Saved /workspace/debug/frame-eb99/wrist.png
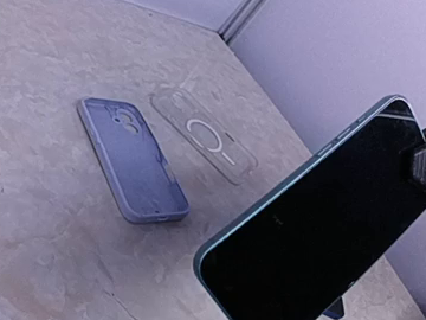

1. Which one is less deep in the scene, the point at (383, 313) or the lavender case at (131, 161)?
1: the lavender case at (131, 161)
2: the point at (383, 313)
1
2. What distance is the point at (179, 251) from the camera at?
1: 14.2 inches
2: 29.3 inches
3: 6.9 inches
1
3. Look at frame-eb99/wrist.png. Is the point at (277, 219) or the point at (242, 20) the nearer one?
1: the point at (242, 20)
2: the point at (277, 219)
2
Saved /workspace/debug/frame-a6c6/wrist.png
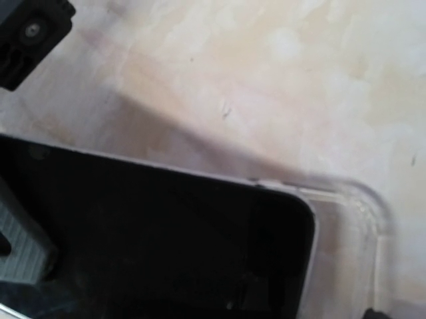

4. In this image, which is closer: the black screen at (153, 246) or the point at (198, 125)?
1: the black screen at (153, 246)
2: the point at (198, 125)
1
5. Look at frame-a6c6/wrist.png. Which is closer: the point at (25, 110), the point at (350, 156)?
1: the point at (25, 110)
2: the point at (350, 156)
2
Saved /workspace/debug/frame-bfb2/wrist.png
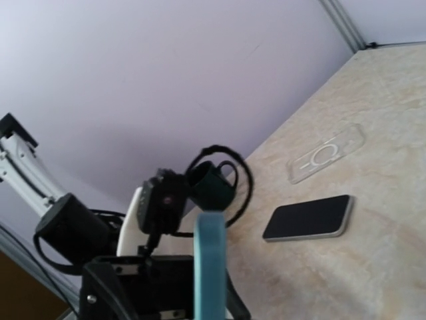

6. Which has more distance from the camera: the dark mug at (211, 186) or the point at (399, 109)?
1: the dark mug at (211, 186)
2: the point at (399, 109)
1
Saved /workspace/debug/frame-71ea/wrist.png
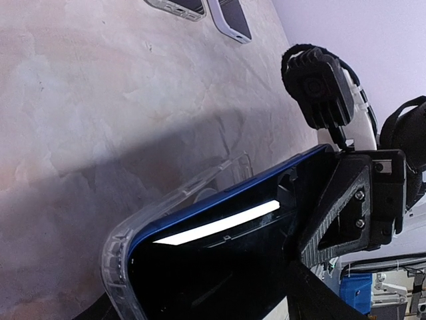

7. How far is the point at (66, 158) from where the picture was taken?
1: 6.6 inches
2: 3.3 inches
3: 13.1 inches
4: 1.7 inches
2
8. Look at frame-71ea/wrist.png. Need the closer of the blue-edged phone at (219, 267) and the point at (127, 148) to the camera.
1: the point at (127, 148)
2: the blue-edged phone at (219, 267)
2
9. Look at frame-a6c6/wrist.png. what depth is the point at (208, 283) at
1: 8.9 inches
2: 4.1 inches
2
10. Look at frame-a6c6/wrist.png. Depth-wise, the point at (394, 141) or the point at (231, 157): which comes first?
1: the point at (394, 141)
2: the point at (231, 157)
1
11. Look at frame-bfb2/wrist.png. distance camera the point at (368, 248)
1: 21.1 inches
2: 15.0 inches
2
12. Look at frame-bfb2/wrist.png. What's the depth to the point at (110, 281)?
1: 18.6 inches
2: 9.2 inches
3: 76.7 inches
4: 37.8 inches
2
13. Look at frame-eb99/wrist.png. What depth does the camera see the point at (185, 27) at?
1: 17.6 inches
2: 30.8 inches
2
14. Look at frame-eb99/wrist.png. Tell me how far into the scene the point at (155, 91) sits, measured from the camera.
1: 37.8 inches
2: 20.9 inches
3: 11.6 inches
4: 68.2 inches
2
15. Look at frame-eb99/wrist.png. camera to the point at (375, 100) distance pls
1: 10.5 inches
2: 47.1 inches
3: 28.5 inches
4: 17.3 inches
3
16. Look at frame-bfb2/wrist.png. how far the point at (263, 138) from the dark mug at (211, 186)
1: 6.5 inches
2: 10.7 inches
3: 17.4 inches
2
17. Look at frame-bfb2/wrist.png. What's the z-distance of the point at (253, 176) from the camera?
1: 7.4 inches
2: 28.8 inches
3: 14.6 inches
2
